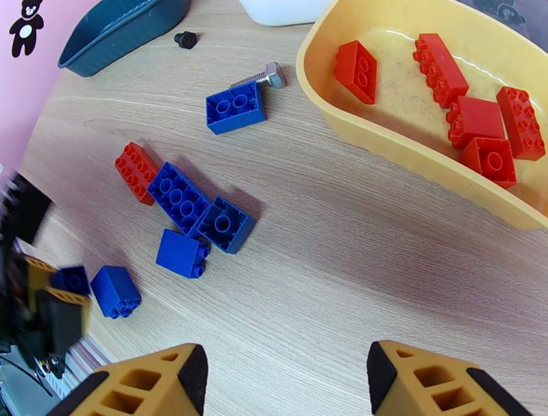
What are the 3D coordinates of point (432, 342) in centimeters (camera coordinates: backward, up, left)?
(-17.7, -9.5, -11.2)

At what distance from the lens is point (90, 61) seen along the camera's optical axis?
11.79 inches

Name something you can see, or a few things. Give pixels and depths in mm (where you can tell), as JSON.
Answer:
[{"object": "yellow tray", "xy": [383, 146]}, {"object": "red bricks", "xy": [473, 115], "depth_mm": 163}]

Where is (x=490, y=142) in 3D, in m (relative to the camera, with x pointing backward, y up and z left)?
(-0.150, 0.049, -0.141)

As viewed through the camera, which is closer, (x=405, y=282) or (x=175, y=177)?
(x=405, y=282)

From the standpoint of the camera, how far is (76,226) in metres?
0.284

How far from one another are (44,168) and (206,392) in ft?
1.363

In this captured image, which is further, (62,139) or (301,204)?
(62,139)

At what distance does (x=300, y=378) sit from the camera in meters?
0.196

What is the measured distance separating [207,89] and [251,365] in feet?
0.851

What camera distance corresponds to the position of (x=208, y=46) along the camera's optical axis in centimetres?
28.0

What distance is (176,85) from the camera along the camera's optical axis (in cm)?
27.9

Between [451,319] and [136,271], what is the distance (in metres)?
0.278

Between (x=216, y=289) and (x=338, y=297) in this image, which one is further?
(x=216, y=289)

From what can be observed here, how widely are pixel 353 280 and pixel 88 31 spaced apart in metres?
0.581

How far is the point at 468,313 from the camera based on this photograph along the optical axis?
17.3cm

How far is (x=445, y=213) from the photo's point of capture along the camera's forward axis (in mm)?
192

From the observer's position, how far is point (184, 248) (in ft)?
0.726
